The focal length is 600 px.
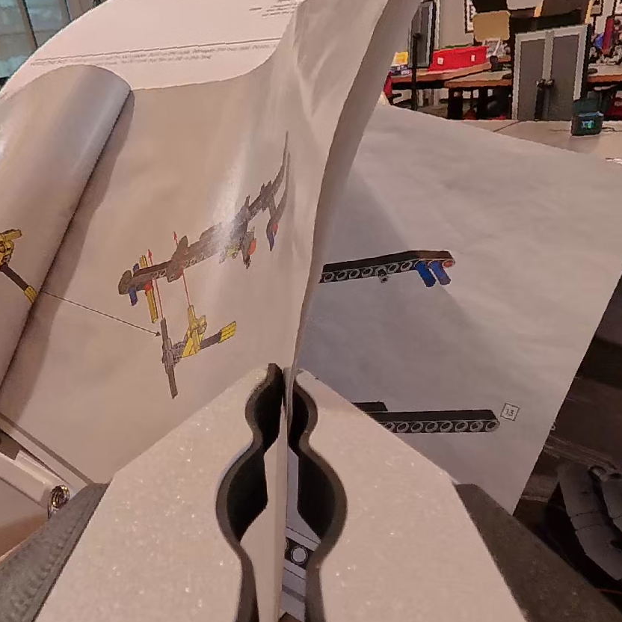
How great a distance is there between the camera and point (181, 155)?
0.988 feet

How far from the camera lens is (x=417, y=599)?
71mm

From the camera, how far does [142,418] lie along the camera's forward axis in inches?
9.65

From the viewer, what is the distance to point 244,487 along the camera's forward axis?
9.6 cm

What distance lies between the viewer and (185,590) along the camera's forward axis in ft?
0.229

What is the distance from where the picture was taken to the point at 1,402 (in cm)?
29.9

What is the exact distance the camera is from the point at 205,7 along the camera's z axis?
0.405 metres

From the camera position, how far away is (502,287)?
0.697ft

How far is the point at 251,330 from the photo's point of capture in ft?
0.751
